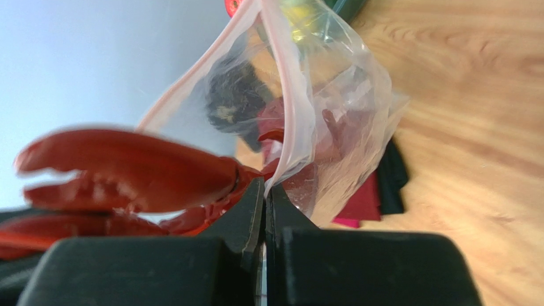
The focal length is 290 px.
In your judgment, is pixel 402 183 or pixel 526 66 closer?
pixel 526 66

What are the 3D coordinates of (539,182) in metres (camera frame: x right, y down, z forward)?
(0.261, 0.029, 0.284)

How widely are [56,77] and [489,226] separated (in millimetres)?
794

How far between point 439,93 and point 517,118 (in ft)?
0.267

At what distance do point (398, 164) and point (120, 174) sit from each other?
0.368 m

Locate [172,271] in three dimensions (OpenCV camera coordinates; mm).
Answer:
(-11, 13, 32)

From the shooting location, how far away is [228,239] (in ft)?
0.246

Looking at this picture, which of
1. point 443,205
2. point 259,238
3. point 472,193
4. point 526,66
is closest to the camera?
point 259,238

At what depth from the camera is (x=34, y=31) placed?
54.5cm

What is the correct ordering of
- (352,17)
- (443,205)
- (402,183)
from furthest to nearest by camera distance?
1. (352,17)
2. (402,183)
3. (443,205)

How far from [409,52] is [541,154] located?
18.2cm

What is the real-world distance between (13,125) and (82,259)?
779mm

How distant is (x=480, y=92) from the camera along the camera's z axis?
0.315m

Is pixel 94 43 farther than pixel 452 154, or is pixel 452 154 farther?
pixel 94 43

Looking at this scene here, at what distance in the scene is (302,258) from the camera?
0.033 meters

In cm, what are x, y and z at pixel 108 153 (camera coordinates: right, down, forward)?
(-6.3, 0.0, 10.7)

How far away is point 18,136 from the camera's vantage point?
1.986 feet

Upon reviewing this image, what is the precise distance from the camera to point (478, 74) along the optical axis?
1.032ft

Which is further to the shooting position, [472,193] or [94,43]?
[94,43]

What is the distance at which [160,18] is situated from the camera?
0.634 metres

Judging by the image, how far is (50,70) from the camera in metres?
0.582

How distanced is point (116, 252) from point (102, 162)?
0.088 meters

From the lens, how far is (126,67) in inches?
25.42
